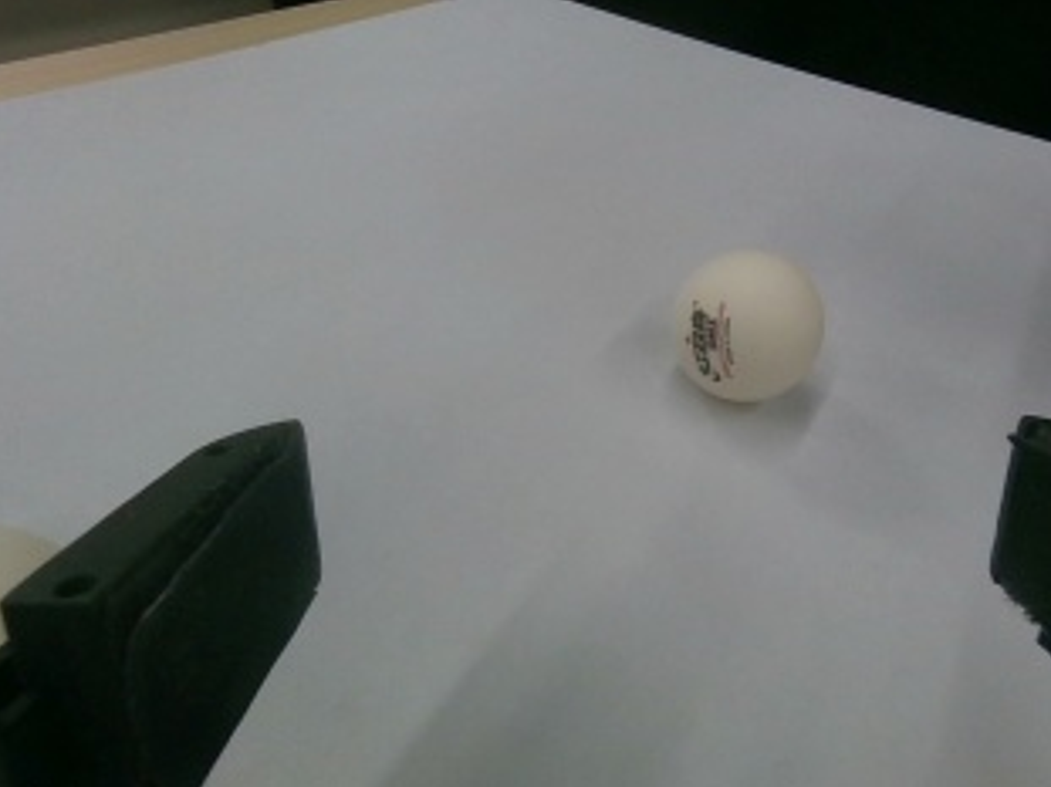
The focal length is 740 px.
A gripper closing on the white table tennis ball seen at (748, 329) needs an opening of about 1.5 inches.
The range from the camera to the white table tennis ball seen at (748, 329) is 7.0 inches.
